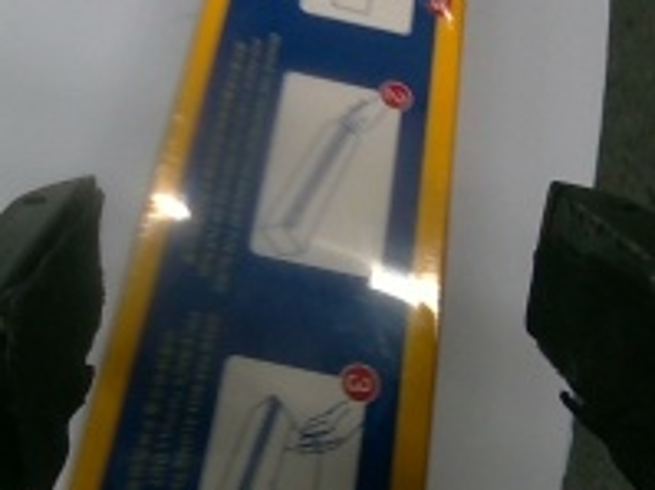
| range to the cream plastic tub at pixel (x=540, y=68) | cream plastic tub not found |
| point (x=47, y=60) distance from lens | 184 millimetres |
